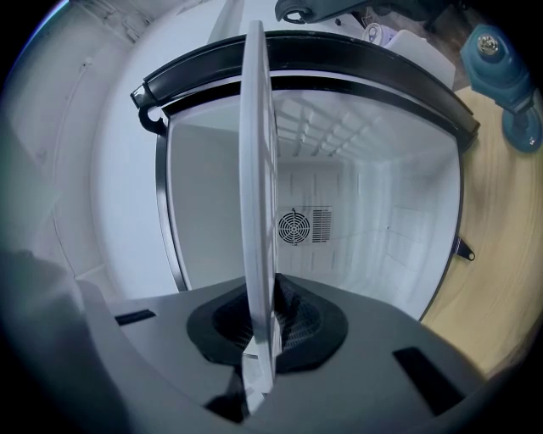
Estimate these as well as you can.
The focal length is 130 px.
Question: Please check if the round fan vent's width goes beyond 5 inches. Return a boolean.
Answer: False

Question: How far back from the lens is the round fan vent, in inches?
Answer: 13

